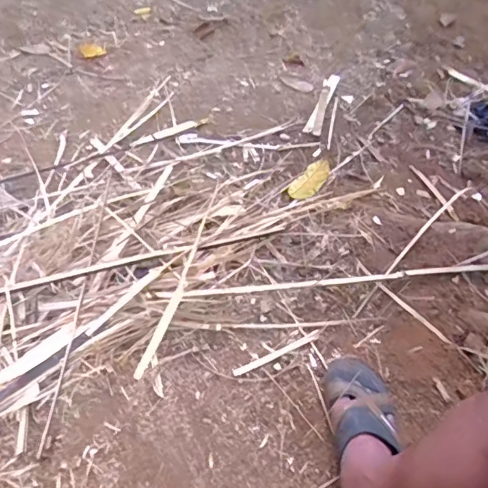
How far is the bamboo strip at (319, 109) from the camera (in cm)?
141.8
